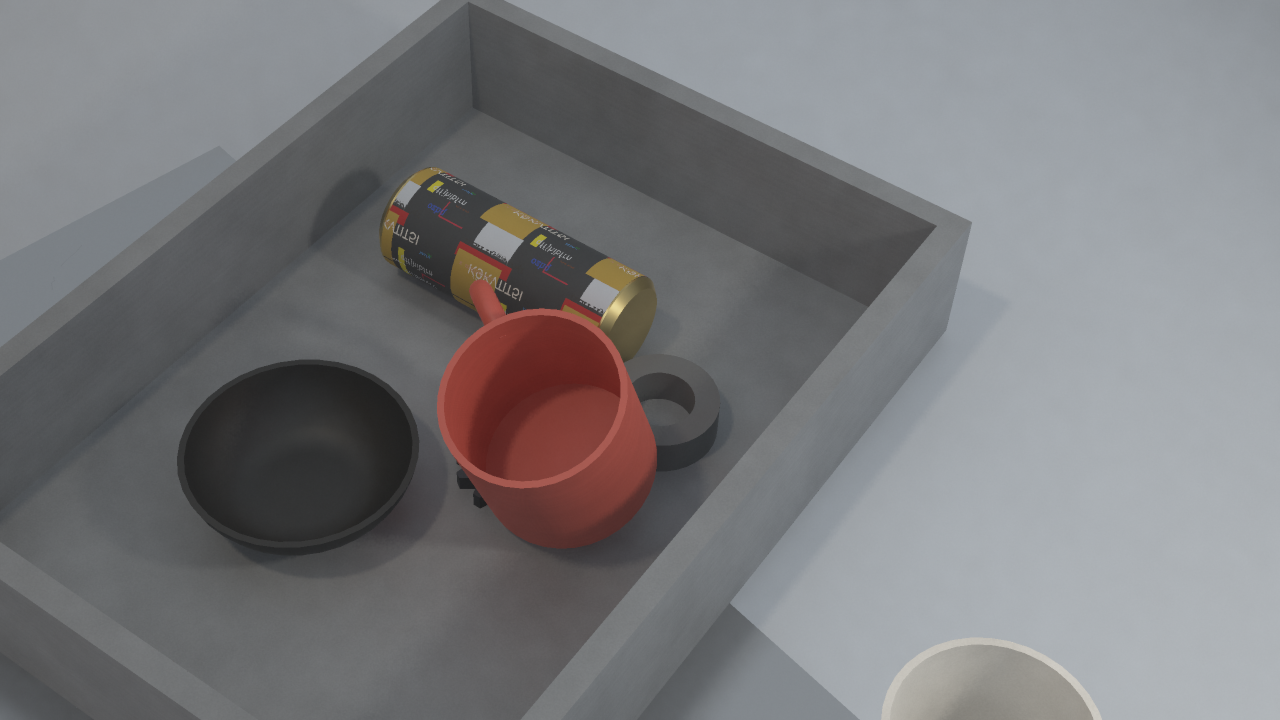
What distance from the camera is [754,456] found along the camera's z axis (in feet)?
2.464

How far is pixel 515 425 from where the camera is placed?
2.690ft

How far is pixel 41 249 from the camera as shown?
918 mm

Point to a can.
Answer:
[511, 256]

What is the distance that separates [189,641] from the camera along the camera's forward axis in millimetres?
767

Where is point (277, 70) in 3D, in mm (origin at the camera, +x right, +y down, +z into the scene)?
(-203, -162, 1019)

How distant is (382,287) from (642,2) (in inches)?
10.77

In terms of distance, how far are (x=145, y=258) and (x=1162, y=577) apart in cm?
47.6

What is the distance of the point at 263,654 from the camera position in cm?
76.4

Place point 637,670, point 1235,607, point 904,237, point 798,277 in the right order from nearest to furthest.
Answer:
point 637,670 < point 1235,607 < point 904,237 < point 798,277

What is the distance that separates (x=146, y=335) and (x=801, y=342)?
31.1 centimetres

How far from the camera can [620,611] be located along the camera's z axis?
69.9cm

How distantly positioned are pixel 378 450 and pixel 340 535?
2.66 inches

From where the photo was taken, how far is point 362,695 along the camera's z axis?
0.753 metres

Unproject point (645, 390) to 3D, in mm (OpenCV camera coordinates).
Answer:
(3, 14, 857)

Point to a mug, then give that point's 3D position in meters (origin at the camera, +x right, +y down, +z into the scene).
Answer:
[547,424], at (-0.042, 0.029, 0.818)

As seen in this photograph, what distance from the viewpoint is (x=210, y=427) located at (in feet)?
2.668

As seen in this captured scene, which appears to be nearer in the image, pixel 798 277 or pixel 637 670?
pixel 637 670

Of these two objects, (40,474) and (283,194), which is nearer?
(40,474)
